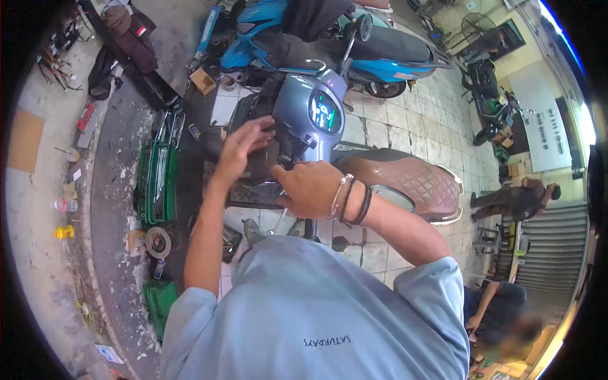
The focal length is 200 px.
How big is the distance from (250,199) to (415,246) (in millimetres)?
1277

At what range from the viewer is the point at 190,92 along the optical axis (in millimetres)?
1377

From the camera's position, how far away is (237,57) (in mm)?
1261

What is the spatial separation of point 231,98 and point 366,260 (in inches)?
74.94

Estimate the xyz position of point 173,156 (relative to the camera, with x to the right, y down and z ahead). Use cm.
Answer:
(-96.9, -23.2, 117.5)

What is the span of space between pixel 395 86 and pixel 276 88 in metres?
1.48

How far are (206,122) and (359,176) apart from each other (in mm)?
1329

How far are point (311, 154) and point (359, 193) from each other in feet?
0.98

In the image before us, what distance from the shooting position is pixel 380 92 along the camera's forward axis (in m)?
1.51

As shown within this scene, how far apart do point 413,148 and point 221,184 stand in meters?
2.11

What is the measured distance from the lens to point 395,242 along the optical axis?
0.27 metres

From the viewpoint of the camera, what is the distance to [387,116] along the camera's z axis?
1.85 meters

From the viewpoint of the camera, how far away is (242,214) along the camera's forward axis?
4.698 feet

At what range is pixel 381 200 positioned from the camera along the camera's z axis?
264 millimetres

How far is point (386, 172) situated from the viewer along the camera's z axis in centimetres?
88.7

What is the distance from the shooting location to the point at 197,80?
135.2 centimetres

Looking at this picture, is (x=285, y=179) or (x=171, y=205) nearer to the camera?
(x=285, y=179)

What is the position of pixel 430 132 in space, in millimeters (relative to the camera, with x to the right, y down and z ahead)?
(1585, -702, 2025)

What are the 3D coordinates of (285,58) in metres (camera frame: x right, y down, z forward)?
(-0.149, -0.974, 1.232)
